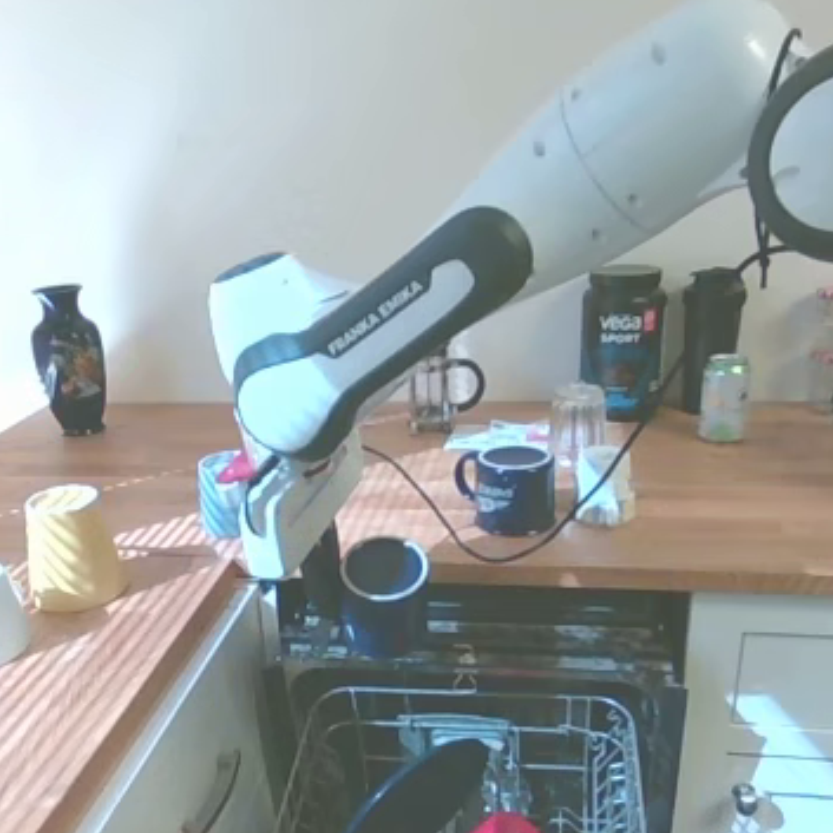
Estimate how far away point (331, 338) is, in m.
0.640
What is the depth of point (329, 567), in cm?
90.5
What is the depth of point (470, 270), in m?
0.587
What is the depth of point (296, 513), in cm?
83.1
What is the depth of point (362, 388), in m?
0.648
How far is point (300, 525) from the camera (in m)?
0.834
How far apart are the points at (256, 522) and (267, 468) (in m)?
0.050
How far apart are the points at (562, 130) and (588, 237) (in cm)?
6.5
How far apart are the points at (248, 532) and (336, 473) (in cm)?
13.7
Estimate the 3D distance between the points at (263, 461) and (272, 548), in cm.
8.1
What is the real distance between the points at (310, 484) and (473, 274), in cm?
31.4
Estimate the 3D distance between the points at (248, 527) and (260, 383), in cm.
15.8
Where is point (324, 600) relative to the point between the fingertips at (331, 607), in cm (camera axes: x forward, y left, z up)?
-1.6, 0.7, 0.9
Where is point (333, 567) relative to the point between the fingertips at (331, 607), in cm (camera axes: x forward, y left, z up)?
-2.4, -0.2, 4.2
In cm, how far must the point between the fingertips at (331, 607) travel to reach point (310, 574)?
5.4
